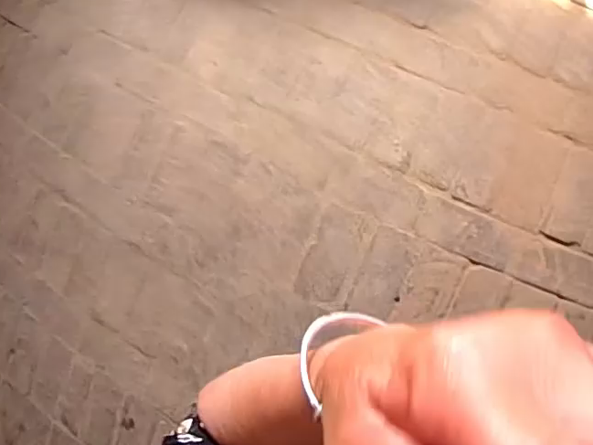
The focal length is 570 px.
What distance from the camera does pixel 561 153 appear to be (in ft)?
4.101

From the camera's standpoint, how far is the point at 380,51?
1.397 m

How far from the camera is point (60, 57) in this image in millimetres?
1724

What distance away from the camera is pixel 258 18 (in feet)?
4.949

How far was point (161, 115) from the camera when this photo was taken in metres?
1.550

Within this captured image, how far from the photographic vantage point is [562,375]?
0.359 ft

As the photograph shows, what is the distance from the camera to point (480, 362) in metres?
0.109

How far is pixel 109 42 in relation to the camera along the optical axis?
1660mm

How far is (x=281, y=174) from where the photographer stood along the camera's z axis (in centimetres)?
141.9
